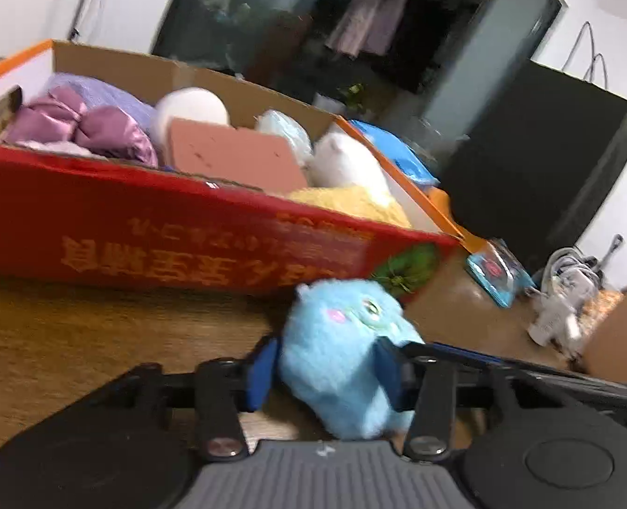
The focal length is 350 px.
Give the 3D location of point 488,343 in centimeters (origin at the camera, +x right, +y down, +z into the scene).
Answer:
(15.4, 7.9, 27.4)

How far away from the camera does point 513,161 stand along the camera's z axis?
0.46 meters

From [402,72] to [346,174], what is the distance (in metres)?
3.16

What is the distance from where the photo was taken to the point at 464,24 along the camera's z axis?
7.948 ft

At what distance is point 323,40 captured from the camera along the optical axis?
2817 millimetres

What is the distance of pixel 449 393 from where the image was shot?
0.08m

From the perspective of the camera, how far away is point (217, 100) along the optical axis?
0.24 metres

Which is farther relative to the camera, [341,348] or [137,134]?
[137,134]

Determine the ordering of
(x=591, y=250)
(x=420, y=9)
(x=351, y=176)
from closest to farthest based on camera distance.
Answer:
(x=351, y=176), (x=591, y=250), (x=420, y=9)

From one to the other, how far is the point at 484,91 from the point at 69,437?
2.66 metres

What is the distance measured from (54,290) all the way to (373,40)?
3.07 meters

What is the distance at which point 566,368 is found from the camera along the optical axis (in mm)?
317

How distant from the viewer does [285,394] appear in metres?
0.15

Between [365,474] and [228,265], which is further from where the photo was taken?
[228,265]

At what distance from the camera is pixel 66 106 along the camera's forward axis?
173 millimetres

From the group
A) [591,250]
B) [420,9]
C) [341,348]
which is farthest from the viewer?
[420,9]

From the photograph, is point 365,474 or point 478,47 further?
point 478,47

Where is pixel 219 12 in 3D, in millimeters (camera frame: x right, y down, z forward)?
(-485, -1219, 1407)

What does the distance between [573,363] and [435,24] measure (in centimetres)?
326.4

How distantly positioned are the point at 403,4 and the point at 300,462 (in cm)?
321.4

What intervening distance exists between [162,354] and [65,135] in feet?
0.47

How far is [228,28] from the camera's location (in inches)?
58.82

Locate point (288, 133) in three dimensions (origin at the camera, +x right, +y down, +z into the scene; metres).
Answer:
(-0.022, -0.103, 0.286)
